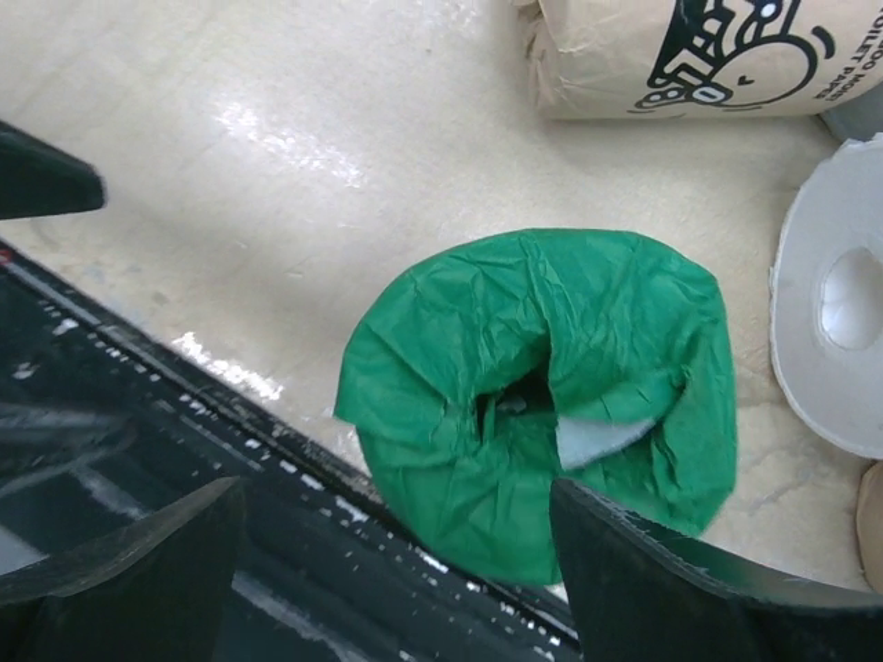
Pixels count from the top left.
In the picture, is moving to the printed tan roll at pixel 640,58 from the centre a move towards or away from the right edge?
towards
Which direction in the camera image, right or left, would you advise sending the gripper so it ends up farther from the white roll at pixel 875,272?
left
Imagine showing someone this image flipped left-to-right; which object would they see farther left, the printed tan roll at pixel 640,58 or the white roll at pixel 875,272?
the white roll
